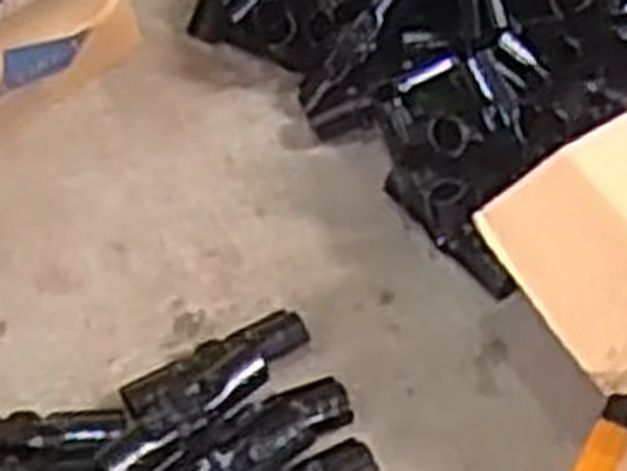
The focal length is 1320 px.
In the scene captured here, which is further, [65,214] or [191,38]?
[191,38]

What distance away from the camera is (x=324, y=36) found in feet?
3.551

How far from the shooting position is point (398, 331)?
3.139 ft

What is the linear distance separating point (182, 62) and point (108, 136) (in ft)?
0.341

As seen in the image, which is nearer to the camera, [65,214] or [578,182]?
[578,182]

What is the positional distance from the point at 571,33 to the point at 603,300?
12.41 inches

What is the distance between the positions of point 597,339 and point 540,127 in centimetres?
21.6

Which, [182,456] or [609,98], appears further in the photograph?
[609,98]

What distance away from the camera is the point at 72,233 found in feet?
3.352

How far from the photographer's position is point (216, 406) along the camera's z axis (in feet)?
2.831

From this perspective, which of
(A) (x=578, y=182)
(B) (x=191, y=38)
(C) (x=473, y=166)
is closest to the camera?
(A) (x=578, y=182)

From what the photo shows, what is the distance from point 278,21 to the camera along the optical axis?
1.092m

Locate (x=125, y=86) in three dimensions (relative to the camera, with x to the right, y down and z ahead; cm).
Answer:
(-16.0, -12.8, 113.0)

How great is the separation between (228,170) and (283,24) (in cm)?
13.1

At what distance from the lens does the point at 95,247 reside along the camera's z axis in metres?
1.014

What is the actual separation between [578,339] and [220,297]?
0.284 metres

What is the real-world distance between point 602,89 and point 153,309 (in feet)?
1.255

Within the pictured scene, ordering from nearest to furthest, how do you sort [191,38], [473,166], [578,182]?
[578,182] → [473,166] → [191,38]

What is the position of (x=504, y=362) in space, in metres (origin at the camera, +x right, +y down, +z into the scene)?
(0.137, 0.091, 0.946)

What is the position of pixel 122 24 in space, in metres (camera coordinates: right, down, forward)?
(-0.167, -0.185, 1.155)

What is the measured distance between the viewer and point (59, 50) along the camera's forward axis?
1.059 meters

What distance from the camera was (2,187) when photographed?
1.055 meters

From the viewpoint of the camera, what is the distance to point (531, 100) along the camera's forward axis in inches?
39.65
